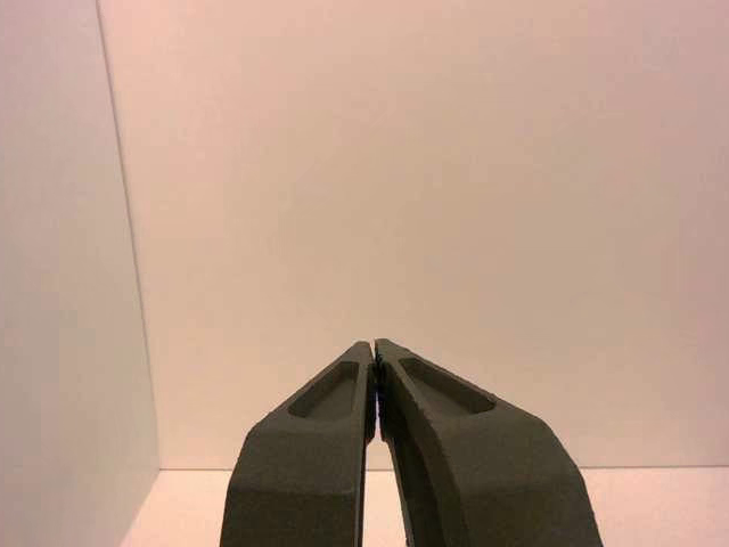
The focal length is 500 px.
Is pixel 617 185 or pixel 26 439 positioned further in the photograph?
pixel 617 185

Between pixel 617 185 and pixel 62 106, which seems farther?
pixel 617 185

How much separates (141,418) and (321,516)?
2.097 feet

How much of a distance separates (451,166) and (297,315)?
0.259 m

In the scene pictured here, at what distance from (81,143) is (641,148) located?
0.612 m

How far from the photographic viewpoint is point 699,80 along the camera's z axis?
0.553 meters

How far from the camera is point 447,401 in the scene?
0.318 ft

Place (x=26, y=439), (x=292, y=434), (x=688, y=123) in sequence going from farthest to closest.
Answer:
(x=688, y=123) → (x=26, y=439) → (x=292, y=434)

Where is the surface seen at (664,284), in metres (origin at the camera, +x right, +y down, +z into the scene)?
(0.366, 0.013, 0.618)

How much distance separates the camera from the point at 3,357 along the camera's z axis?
395 millimetres

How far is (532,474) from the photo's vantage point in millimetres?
72

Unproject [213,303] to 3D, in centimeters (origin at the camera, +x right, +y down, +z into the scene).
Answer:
(-19.2, 3.8, 61.9)

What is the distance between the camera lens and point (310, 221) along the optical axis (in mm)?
590

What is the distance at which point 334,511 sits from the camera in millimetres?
69

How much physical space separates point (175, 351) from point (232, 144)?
0.280 m

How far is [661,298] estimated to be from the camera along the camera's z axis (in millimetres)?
623

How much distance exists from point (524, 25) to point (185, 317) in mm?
523

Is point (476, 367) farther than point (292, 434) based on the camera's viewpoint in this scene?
Yes

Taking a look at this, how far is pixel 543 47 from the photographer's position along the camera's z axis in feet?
1.773

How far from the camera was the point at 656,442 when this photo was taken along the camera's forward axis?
0.683 meters

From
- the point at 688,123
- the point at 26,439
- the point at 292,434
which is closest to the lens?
the point at 292,434

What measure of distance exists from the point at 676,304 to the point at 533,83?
1.073ft

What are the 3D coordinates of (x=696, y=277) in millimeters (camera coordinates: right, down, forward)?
(403, 5, 616)
